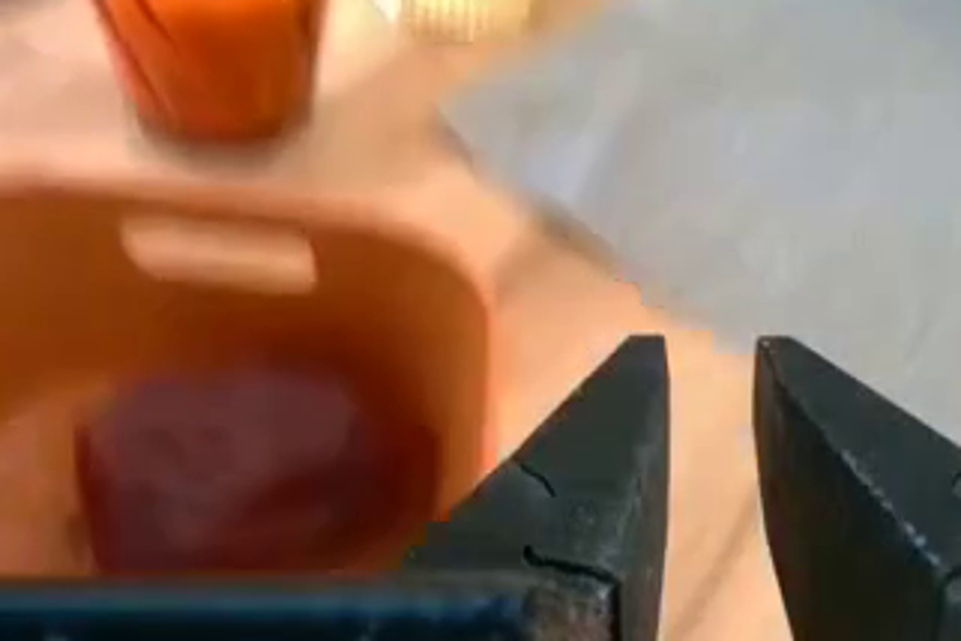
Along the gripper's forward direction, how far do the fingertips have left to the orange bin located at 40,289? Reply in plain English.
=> The orange bin located at 40,289 lies ahead of the gripper tips, along the gripper axis, by 13 cm.
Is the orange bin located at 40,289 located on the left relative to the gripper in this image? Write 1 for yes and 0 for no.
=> 1
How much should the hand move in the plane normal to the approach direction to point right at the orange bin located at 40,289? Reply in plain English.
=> To center the orange bin located at 40,289 on the tool axis, the gripper moves 16 cm to the left and 5 cm down.
